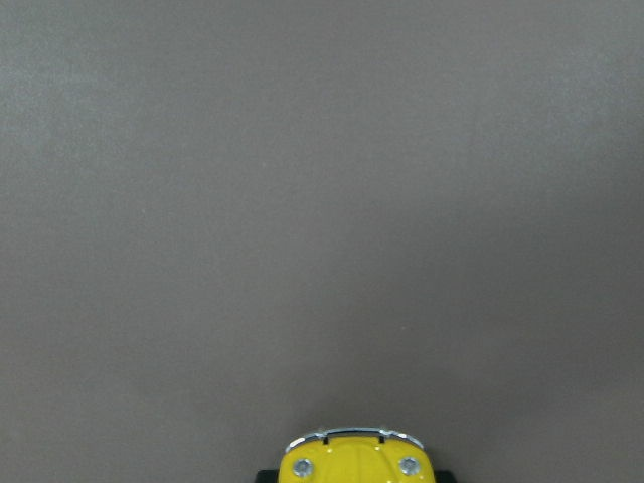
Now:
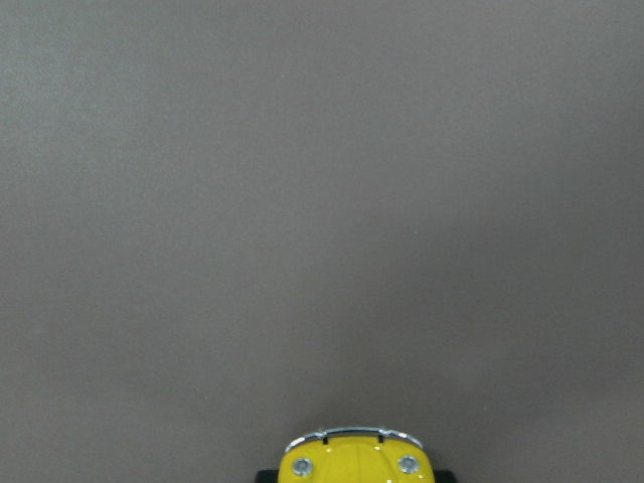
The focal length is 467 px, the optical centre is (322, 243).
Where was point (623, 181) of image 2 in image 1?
[617, 265]
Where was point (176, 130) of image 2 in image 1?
[154, 221]
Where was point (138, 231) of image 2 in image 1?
[116, 330]
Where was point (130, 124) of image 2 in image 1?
[106, 216]
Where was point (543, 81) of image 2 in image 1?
[535, 159]
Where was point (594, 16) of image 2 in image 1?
[587, 89]
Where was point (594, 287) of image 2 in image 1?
[587, 378]
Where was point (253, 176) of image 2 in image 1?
[234, 269]
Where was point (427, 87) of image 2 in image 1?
[414, 169]
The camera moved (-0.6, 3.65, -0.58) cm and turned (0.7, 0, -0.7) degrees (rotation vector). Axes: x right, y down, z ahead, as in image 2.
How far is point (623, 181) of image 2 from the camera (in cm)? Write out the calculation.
Same point in image 1: (617, 265)
Lens distortion: small
Without the rotation = (617, 265) rotated by (-0.7, 0, 0.7) degrees = (617, 274)
Shift in y = 274 − 181 = 93 px
Pixels from centre = 274 − 243 = 31 px
Depth = (focal length × move down − pixels from centre × move ahead) ÷ shift = (467 × 3.65 − 31 × (-0.58)) ÷ 93 = (1704.55 − (-17.98)) ÷ 93 = 1722.53 ÷ 93 = 18.5 cm
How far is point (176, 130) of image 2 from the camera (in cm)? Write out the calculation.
Same point in image 1: (154, 221)
Lens distortion: small
Without the rotation = (154, 221) rotated by (-0.7, 0, 0.7) degrees = (154, 225)
Shift in y = 225 − 130 = 95 px
Pixels from centre = 225 − 243 = -18 px
Depth = (focal length × move down − pixels from centre × move ahead) ÷ shift = (467 × 3.65 − (-18) × (-0.58)) ÷ 95 = (1704.55 − 10.44) ÷ 95 = 1694.11 ÷ 95 = 17.8 cm
